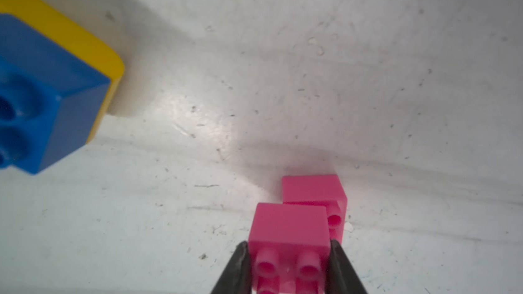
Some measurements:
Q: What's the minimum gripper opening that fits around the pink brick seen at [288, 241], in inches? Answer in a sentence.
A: I'd say 1.1 inches.
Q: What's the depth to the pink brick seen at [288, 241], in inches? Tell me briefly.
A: 3.0 inches from the camera.
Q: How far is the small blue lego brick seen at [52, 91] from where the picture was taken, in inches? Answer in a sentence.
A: It's roughly 2.3 inches from the lens.
